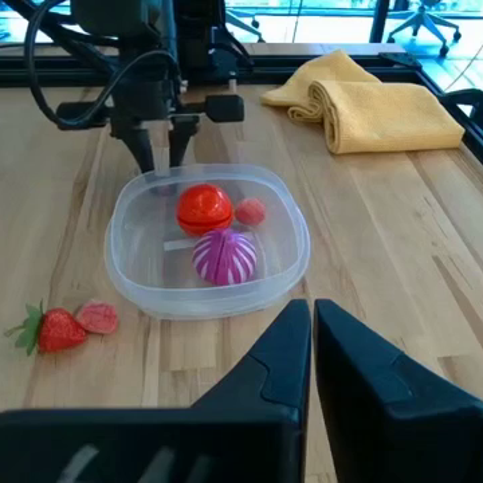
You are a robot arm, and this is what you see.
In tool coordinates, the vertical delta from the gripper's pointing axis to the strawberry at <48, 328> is 12.1 centimeters down.
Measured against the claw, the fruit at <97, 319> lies left.
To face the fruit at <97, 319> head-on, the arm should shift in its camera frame down.
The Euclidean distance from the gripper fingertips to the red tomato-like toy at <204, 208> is 32.0 centimeters.
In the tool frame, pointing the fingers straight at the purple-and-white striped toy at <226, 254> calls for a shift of 5.3 centimeters left and 9.0 centimeters down.
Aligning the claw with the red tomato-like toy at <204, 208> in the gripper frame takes 7.7 centimeters left and 5.9 centimeters down.
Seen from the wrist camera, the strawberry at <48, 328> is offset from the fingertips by 18.3 centimeters left.
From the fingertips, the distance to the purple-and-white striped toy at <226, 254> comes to 28.4 centimeters.
